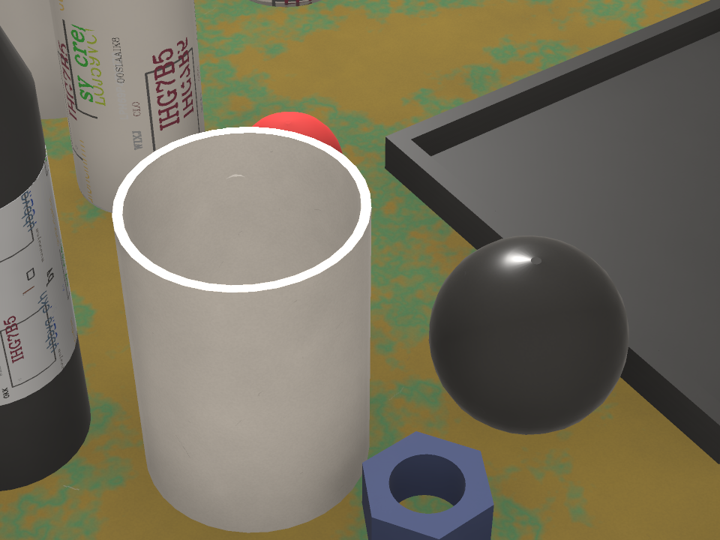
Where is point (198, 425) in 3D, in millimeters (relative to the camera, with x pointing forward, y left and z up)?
(463, 49, -47)

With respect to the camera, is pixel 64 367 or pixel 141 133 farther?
pixel 141 133

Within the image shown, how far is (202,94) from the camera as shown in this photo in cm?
67.2

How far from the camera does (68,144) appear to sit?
64.5 cm

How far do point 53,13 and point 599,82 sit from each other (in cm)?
24.6

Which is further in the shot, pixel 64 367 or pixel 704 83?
pixel 704 83

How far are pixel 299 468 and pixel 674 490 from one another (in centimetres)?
12.7

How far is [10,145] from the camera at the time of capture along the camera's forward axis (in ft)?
1.399

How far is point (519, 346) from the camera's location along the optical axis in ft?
1.576

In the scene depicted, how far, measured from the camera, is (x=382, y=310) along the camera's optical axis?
1.871ft

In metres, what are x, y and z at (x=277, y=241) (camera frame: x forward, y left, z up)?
(0.505, 0.027, 0.010)

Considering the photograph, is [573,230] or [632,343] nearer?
[632,343]

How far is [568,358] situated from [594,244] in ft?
0.397

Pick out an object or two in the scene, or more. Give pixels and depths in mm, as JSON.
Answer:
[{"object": "ball", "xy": [529, 334], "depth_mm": 480}, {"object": "mug", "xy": [249, 354], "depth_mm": 439}]

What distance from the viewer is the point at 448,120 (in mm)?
631

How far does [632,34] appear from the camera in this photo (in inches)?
26.70

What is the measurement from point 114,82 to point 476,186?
0.154m

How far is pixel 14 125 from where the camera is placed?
0.425m
